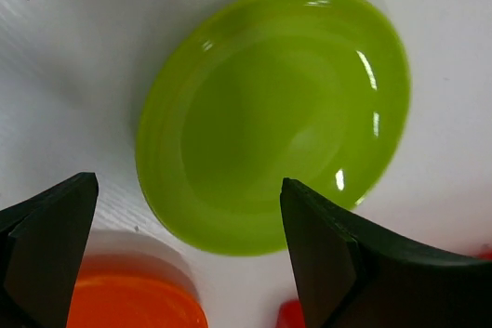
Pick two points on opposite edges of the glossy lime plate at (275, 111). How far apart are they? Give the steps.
Physical size ≈ 14.4 cm
Edges: (143, 193), (401, 41)
Size in pixels = √((401 − 143)² + (193 − 41)²) = 299 px
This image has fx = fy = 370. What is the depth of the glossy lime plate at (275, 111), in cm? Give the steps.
Distance = focal length × physical size ÷ size in pixels = 370 × 14.4 ÷ 299 = 17.8 cm
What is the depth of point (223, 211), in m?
0.206
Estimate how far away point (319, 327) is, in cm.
9.8
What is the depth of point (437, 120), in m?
0.228
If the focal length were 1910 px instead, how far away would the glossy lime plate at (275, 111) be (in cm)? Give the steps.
Distance = focal length × physical size ÷ size in pixels = 1910 × 14.4 ÷ 299 = 92.0 cm
